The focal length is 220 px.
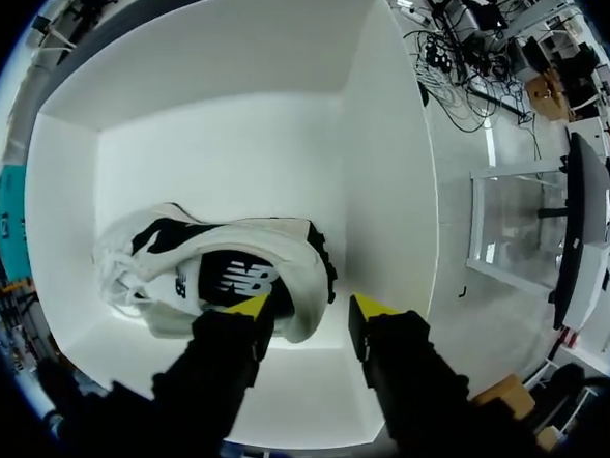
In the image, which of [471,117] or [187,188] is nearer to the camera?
[187,188]

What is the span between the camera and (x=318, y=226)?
21.7 cm

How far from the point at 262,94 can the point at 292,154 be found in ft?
0.259

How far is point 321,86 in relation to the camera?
0.190 meters

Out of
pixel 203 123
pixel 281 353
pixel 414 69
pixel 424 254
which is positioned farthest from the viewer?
pixel 414 69

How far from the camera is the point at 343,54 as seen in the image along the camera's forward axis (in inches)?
5.22

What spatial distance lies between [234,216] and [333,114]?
14.8 centimetres

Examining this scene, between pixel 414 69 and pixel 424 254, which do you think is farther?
pixel 414 69

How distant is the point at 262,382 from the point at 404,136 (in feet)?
0.804

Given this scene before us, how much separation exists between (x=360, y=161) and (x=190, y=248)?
0.146m

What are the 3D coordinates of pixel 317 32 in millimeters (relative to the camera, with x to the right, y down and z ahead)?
(8, -136, 106)

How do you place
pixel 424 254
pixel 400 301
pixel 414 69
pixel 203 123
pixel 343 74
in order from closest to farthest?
pixel 424 254
pixel 400 301
pixel 343 74
pixel 203 123
pixel 414 69

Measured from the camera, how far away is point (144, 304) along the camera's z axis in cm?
14.0

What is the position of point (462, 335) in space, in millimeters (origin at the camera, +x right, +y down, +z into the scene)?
(1098, 768, 1104)

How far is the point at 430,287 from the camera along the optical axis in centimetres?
8.5

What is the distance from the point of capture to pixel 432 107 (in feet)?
2.997

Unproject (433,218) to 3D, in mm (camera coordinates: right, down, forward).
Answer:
(54, -4, 80)

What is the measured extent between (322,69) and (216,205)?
171 millimetres

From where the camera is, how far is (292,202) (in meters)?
0.215

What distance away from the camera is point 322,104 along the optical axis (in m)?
0.202

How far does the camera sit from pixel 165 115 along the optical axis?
20.3 cm

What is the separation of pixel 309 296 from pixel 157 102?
26.0 centimetres

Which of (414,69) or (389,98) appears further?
(414,69)
